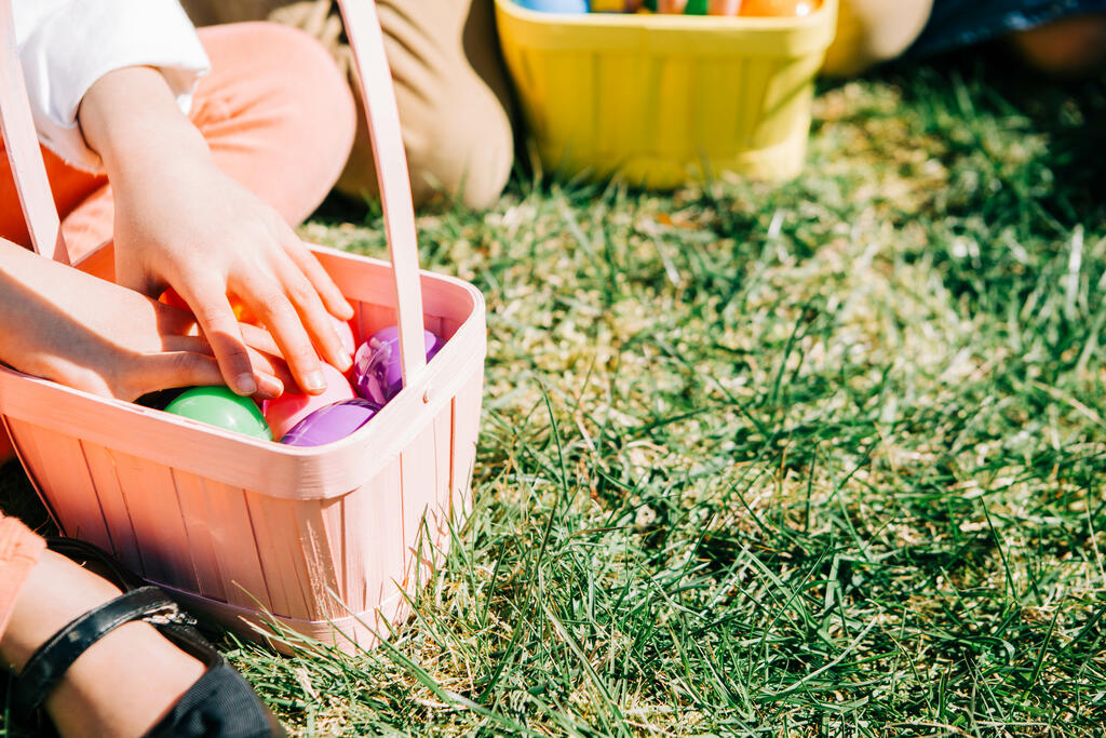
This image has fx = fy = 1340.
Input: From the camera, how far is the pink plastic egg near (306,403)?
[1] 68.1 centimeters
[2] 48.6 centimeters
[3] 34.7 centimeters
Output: [1] 68.1 centimeters
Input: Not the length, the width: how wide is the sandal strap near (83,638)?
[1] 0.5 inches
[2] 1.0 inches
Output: [1] 0.5 inches
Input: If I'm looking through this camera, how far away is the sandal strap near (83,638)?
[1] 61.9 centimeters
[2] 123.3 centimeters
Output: [1] 61.9 centimeters
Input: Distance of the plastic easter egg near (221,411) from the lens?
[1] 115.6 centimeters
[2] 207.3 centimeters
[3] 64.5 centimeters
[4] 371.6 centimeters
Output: [3] 64.5 centimeters
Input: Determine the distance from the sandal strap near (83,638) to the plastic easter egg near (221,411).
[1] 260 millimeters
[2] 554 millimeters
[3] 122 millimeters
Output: [3] 122 millimeters
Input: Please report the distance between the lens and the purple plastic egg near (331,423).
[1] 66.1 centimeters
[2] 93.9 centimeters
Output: [1] 66.1 centimeters
